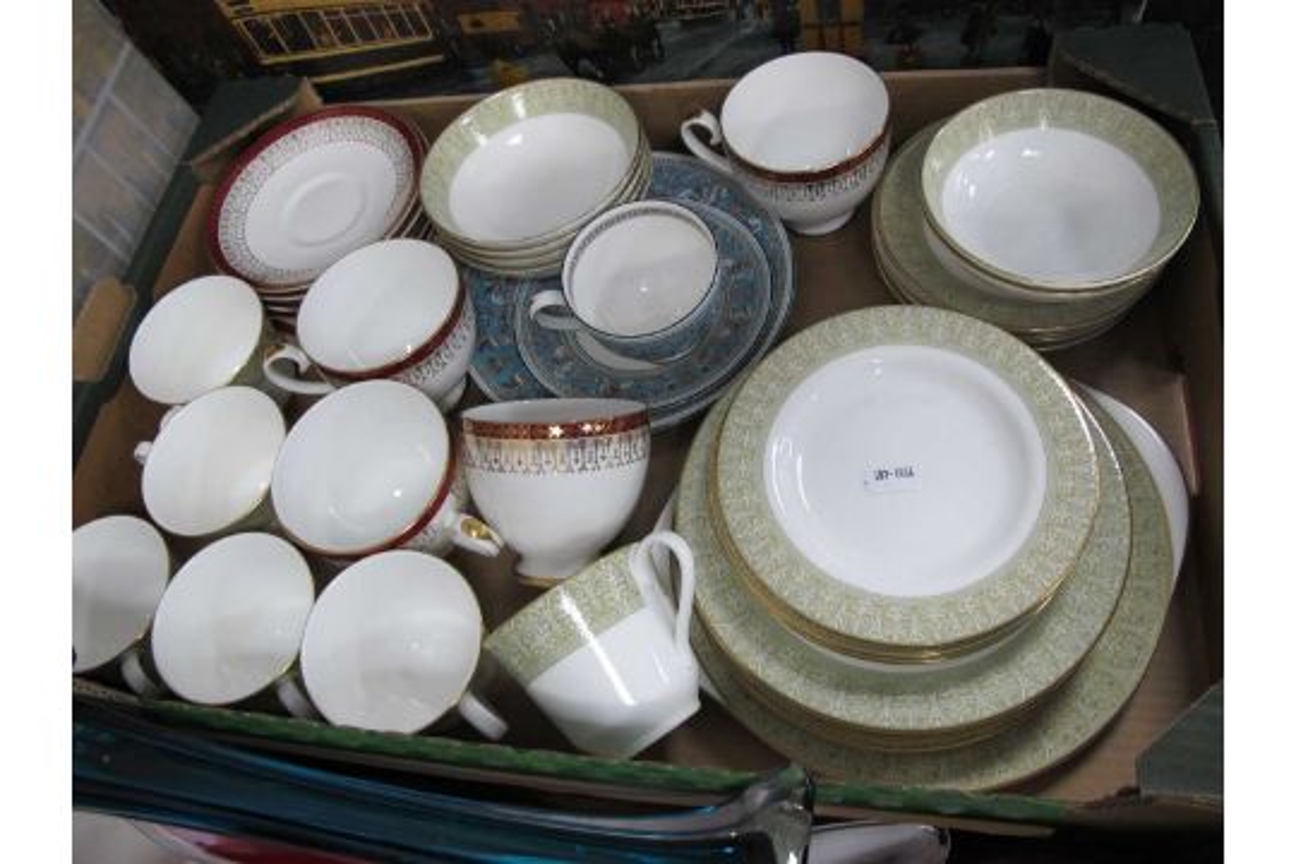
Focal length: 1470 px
Operator: width of the shallow soup bowl at 1059,193? (Unit: cm) Roughly is fine. Just the number.
Robot: 14
Operator: How broad is the blue patterned saucer at 632,375? (Unit: cm) Roughly is fine. Just the number.
Robot: 19
Operator: Tell me the width of the gold rimmed plate at 908,481 in the real world. (Unit: cm) Roughly is fine. Just the number.
Robot: 17
